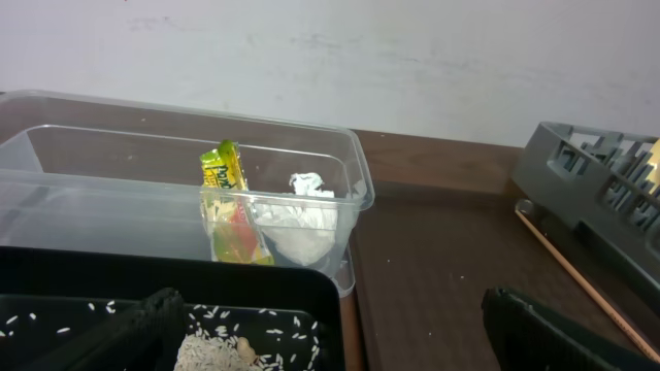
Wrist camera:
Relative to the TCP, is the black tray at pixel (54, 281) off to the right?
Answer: no
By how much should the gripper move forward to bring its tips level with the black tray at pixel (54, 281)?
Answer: 12 cm
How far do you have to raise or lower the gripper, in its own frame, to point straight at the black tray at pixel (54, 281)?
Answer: 10 cm down
